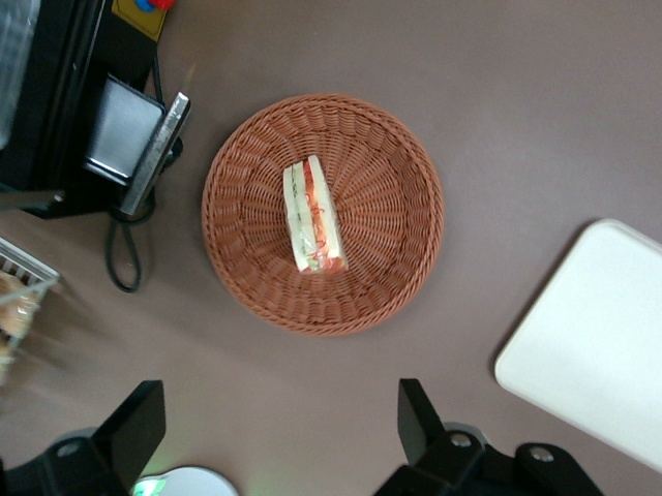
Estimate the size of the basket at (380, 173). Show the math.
Real size ≈ 29.2 cm
Opposite edges: (322, 94), (322, 335)
Size in pixels = 335 - 94 = 241 px
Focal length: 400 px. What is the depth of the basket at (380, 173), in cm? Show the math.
Distance from the camera = focal length * real size / size in pixels = 400 * 29.2 / 241 = 48.5 cm
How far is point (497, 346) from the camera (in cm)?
56.3
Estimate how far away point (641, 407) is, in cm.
56.6
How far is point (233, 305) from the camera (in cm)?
57.3
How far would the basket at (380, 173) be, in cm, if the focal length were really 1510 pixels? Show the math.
Distance from the camera = focal length * real size / size in pixels = 1510 * 29.2 / 241 = 183.0 cm
